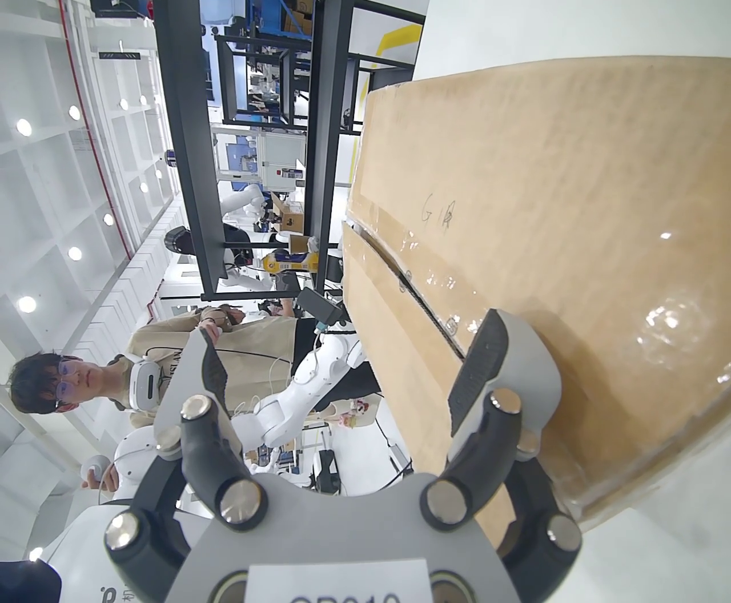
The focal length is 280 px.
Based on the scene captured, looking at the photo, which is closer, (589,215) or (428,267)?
(589,215)

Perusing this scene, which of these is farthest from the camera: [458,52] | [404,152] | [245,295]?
[245,295]

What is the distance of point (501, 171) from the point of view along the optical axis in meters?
0.115

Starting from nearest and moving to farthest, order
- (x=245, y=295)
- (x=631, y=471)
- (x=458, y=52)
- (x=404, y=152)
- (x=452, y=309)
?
1. (x=631, y=471)
2. (x=452, y=309)
3. (x=404, y=152)
4. (x=458, y=52)
5. (x=245, y=295)

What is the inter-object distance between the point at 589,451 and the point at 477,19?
472 millimetres

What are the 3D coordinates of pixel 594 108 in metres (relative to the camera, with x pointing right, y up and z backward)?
(0.074, 0.061, -0.079)

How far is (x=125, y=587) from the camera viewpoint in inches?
12.04

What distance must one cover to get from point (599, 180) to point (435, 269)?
89mm

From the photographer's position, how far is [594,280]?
0.271 feet

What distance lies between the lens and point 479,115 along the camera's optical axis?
0.410ft

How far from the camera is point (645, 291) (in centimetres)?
7.0

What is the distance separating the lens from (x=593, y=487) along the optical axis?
0.081 metres

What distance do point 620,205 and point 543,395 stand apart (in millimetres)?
60

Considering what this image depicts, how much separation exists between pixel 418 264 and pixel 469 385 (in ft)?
0.334

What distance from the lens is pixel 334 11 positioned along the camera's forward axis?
598mm

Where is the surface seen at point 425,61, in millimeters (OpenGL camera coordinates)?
(113, 400, -434)

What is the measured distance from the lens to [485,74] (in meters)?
0.119

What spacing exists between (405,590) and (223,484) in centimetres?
4.3

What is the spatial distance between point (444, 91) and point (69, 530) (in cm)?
70.4

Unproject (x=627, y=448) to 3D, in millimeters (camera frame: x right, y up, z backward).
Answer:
(77, -41, -73)

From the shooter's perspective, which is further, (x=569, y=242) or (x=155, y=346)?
(x=155, y=346)

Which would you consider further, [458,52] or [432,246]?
[458,52]

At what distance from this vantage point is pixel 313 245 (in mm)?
877
